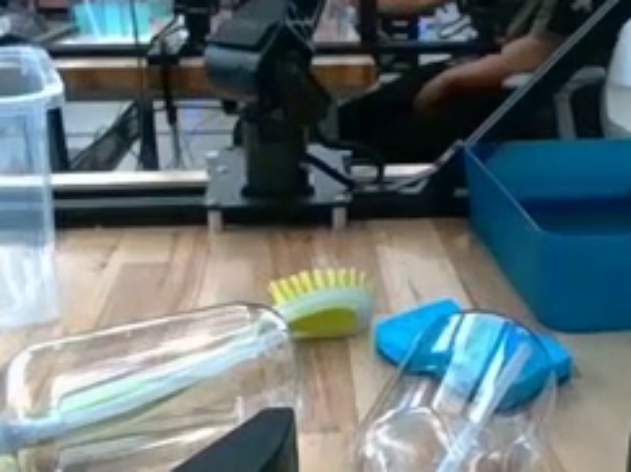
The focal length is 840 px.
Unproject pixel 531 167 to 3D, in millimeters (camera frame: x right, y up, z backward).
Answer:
(196, 62, -754)

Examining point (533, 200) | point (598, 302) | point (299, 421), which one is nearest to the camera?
point (299, 421)

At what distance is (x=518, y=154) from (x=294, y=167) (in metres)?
0.199

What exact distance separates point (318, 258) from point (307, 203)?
8.6cm

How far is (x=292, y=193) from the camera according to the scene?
2.509 feet

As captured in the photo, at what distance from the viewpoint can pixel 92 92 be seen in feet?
6.217

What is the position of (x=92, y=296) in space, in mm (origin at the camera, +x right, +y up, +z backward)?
(-157, -45, -615)

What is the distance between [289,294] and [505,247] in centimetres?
18.4

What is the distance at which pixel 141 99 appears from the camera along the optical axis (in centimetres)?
192.1

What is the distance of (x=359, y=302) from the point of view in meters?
0.532

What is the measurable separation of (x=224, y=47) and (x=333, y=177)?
6.03 inches

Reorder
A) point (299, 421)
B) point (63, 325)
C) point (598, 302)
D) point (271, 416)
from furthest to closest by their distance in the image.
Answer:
point (63, 325) > point (598, 302) > point (299, 421) > point (271, 416)

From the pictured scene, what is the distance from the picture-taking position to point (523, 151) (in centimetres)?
75.0

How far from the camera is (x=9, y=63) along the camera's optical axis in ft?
2.225

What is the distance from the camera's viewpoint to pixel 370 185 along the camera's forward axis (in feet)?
2.569

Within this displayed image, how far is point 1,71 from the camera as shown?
679 millimetres

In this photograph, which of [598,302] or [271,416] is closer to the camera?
[271,416]

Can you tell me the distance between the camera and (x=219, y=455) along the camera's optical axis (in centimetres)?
9.0

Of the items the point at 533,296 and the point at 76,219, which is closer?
the point at 533,296

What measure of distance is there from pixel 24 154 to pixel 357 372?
232mm

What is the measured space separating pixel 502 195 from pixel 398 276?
0.098 metres

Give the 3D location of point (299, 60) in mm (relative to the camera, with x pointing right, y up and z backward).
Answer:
(-11, 145, -724)
